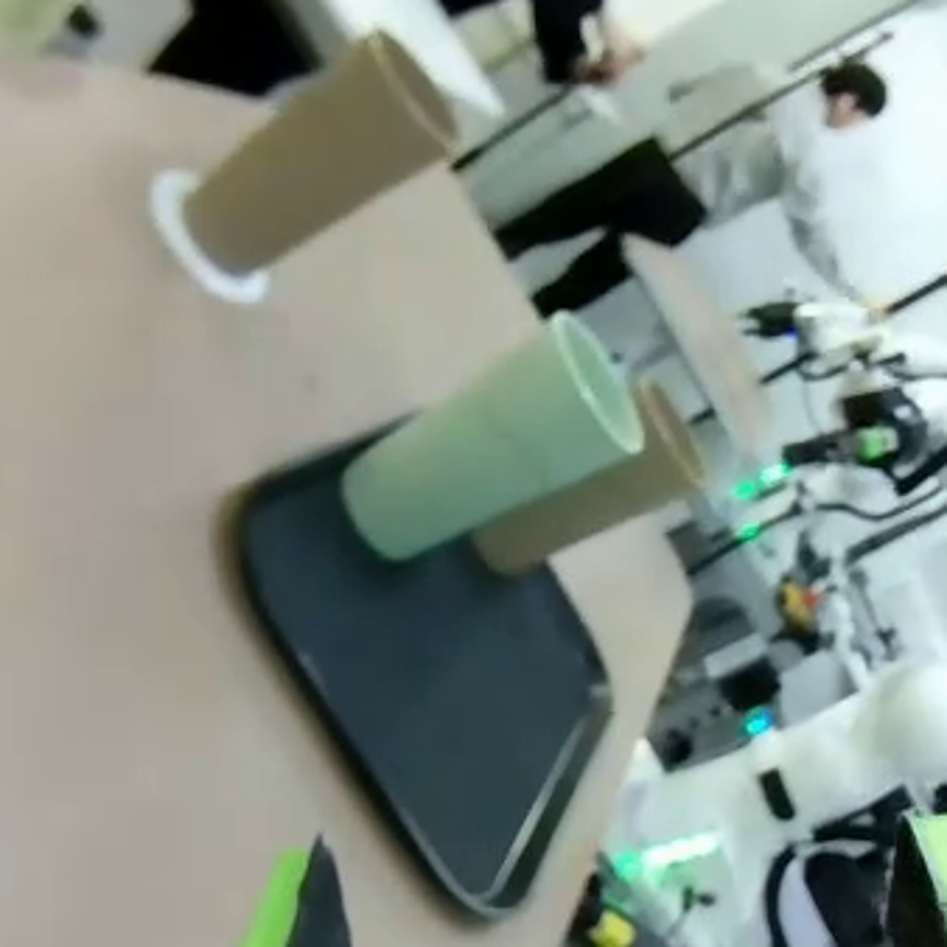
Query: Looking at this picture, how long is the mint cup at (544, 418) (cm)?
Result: 17.5
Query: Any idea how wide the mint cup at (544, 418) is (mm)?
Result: 69
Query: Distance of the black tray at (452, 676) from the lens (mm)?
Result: 597
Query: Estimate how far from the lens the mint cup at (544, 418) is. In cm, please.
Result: 52.8
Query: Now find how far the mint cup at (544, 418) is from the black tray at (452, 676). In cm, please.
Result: 17.0
